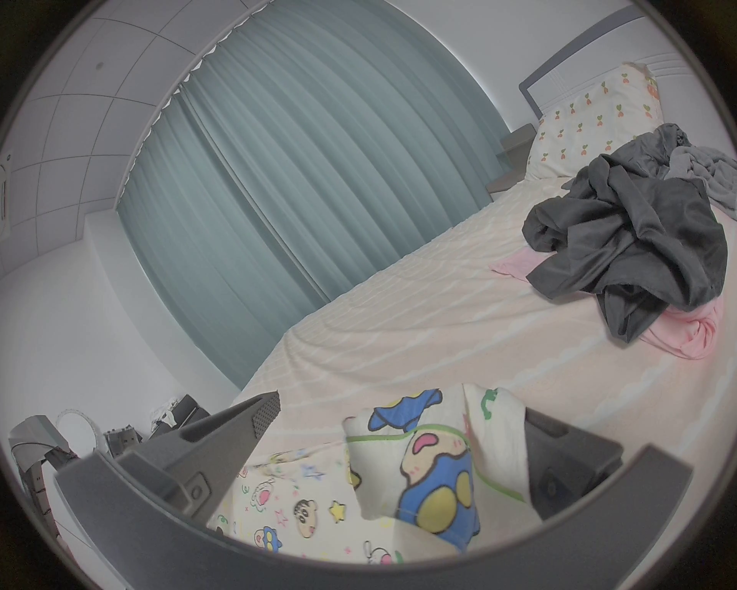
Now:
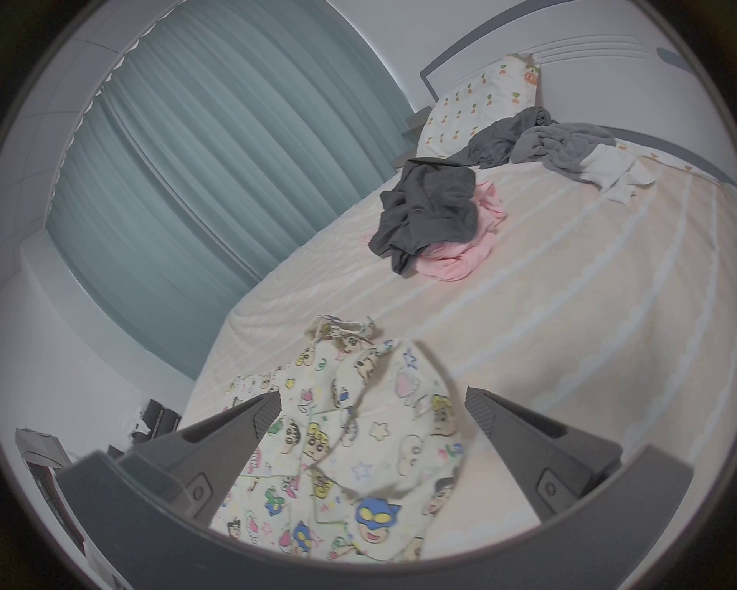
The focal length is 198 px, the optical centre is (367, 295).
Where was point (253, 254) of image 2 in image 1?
[325, 273]
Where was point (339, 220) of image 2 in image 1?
[434, 245]
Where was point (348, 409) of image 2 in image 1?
out of view
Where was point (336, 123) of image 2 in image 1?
[428, 139]
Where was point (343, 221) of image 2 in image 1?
[442, 246]
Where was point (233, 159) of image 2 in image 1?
[315, 169]
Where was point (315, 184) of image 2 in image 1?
[402, 204]
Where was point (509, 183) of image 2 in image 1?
out of view
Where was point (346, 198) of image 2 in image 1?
[436, 224]
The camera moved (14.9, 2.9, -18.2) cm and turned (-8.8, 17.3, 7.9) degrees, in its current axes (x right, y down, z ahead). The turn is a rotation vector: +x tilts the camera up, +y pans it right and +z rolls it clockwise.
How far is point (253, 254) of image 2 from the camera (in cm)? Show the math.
In image 1: (325, 273)
Lens distortion: too large to triangulate
Depth by eye ≈ 133.3 cm
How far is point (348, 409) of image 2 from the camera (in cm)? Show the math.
In image 1: out of view, so can't triangulate
Depth by eye ≈ 22.6 cm
